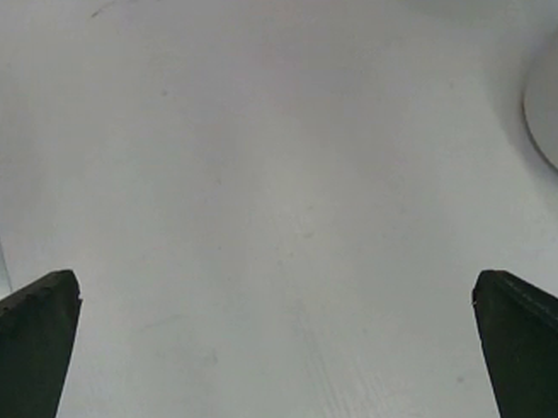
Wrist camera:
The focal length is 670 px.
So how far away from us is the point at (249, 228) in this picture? 48.7 cm
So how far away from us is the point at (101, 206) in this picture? 48.7 cm
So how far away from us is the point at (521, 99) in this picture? 53.7 cm
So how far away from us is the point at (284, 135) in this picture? 51.5 cm
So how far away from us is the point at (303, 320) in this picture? 46.6 cm
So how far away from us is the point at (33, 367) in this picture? 12.3 cm
